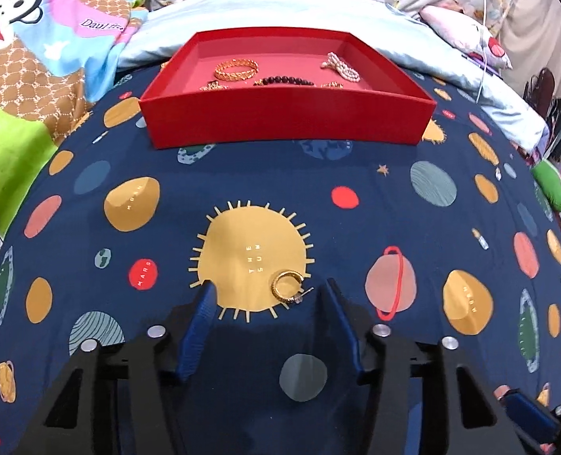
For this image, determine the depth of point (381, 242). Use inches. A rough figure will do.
6 inches.
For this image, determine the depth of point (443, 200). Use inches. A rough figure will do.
6 inches.
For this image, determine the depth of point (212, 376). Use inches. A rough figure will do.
4 inches.
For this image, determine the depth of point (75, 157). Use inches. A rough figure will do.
7 inches.
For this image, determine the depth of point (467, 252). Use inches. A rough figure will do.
6 inches.
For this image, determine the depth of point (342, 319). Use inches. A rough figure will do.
3 inches.
